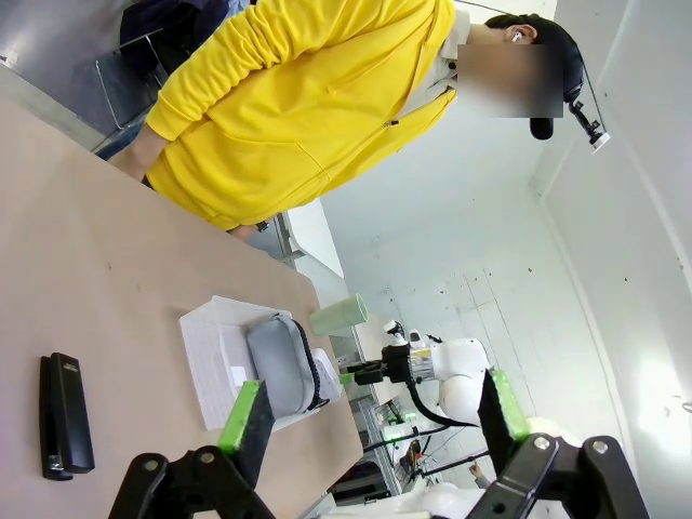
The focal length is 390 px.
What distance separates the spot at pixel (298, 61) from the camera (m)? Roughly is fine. Relative to the camera, the spot at pixel (298, 61) sits at a depth of 0.6 m.
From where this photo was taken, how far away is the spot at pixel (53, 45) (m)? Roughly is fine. The camera is separated from the spot at pixel (53, 45) by 1.3 m.
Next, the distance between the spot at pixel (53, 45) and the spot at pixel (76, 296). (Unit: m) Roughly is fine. Going straight from the spot at pixel (53, 45) to the spot at pixel (76, 296) covers 1.8 m.
